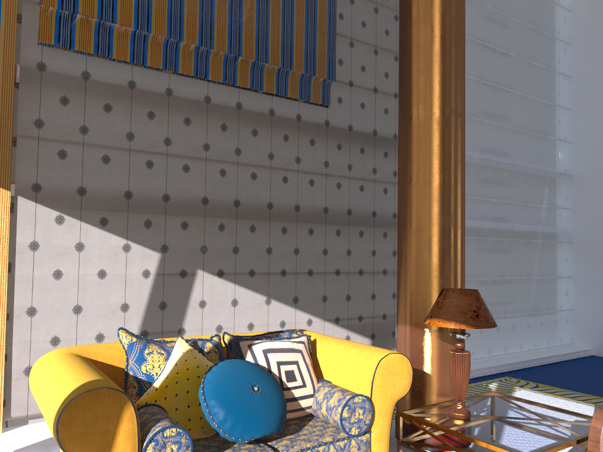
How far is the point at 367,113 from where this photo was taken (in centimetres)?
571

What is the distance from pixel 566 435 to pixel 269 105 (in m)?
8.87

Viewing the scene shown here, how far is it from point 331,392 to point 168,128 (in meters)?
2.71

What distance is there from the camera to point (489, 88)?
671 centimetres

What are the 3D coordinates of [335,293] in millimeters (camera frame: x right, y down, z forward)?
(233, 637, 5379)

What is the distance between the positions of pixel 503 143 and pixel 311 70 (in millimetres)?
3091

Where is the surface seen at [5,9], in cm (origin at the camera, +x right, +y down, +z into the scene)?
(-219, -158, 372)

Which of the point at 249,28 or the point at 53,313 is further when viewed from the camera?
the point at 249,28

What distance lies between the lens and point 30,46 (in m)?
3.83

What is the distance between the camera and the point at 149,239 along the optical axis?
4296 mm

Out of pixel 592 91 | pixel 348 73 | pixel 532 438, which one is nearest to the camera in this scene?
pixel 348 73

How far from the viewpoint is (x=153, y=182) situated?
432cm

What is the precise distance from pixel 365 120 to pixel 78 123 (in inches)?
116

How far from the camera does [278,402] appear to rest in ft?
8.50

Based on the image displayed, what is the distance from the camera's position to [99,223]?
4.07 meters

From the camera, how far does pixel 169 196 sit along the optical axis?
4401 millimetres

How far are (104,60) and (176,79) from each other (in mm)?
594

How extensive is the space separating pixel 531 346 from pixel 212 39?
5624mm

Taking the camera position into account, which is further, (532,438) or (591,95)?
(532,438)

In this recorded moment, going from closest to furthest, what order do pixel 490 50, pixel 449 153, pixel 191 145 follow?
pixel 449 153 → pixel 191 145 → pixel 490 50

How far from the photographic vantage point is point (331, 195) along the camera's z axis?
5.39 meters

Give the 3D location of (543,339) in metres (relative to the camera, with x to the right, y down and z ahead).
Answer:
(3.20, 1.50, 7.25)

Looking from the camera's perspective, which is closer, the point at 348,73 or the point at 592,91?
the point at 348,73
